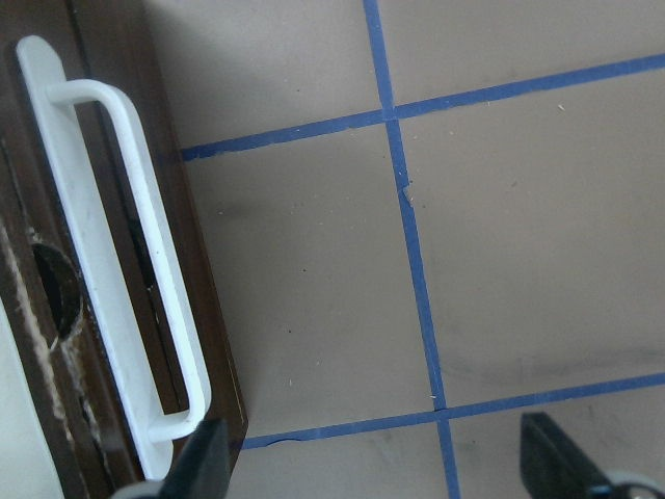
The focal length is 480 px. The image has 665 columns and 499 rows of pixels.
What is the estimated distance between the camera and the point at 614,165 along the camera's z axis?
1.165 feet

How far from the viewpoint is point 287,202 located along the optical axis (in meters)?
0.37

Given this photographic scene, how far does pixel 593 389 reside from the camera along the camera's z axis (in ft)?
1.27

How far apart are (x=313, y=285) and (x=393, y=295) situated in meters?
0.06

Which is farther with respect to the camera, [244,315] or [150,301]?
[244,315]

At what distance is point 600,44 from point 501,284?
0.18 metres

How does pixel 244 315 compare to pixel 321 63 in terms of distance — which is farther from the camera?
pixel 244 315

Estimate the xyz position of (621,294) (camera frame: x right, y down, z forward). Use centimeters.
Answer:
(22.2, 3.4, 37.2)

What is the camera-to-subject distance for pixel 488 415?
0.39 metres

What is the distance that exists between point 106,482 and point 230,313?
192 mm

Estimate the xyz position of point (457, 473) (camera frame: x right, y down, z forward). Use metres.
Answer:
(0.104, 0.186, 0.404)

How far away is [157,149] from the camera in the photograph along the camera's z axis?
316 millimetres

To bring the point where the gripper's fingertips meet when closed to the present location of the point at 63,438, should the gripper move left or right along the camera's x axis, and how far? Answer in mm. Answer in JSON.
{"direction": "left", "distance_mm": 112}

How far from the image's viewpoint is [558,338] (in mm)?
380

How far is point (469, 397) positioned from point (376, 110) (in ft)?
0.78

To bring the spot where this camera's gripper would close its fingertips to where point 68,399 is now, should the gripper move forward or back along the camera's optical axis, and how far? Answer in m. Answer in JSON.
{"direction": "forward", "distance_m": 0.021}

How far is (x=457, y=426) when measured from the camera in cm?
39.6

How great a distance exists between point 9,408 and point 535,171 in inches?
13.52

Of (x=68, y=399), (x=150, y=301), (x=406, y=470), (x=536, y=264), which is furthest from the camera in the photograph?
(x=406, y=470)

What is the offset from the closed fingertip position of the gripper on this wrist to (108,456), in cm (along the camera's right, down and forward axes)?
(-10.7, 2.8, 4.1)

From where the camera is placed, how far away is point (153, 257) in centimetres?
21.0

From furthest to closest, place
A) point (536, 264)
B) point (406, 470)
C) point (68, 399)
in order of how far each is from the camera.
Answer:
point (406, 470)
point (536, 264)
point (68, 399)

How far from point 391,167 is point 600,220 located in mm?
162

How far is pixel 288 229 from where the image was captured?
371mm

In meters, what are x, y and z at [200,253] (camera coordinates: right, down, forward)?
(-0.100, 0.001, 0.361)

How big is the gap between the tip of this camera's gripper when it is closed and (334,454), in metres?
0.27

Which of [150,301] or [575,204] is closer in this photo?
[150,301]
